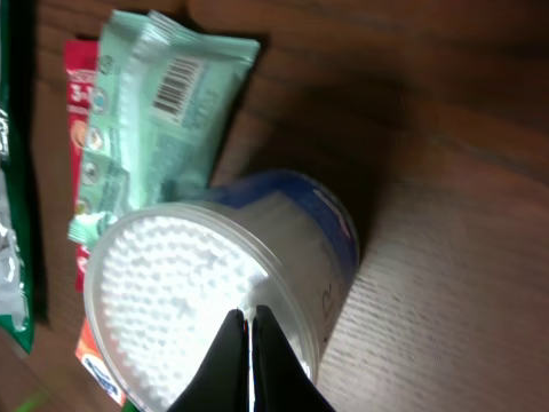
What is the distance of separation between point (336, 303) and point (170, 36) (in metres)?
0.134

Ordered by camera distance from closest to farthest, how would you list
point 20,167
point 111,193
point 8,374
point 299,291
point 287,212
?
point 299,291 → point 287,212 → point 111,193 → point 20,167 → point 8,374

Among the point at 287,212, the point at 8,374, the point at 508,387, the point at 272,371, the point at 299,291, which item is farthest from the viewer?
the point at 8,374

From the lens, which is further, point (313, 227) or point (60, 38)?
point (60, 38)

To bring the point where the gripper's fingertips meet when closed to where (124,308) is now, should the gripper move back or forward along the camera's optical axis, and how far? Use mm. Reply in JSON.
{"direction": "forward", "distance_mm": 22}

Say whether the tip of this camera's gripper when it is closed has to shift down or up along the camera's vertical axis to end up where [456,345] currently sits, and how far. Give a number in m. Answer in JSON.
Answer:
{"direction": "down", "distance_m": 0.023}

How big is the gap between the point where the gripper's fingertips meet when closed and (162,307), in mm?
32

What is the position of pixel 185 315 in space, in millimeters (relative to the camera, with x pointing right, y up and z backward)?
(-27, -33, -109)

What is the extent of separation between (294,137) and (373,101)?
36 mm

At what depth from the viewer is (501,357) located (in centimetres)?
15.4

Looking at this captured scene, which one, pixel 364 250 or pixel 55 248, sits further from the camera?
pixel 55 248

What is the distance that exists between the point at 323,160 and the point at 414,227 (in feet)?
0.150

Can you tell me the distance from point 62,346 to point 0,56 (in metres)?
0.211

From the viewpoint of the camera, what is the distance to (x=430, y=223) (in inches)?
5.96

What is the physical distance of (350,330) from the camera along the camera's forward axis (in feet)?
0.580

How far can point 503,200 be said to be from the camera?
0.140 m

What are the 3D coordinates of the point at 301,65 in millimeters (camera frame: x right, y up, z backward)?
(11, 58, -155)

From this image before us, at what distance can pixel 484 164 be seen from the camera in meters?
0.139

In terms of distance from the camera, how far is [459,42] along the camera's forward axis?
133 millimetres

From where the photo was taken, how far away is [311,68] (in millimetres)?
153

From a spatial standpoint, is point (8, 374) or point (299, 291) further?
point (8, 374)

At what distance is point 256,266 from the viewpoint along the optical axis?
3.86 inches

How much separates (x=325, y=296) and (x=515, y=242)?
77 mm

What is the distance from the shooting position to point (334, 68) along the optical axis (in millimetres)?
150

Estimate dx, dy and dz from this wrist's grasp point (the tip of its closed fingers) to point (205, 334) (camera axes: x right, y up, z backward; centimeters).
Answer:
(-1.3, -0.3, -1.3)

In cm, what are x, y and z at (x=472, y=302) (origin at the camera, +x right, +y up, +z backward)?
(7.8, -3.8, -15.3)

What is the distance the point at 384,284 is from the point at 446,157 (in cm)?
5.9
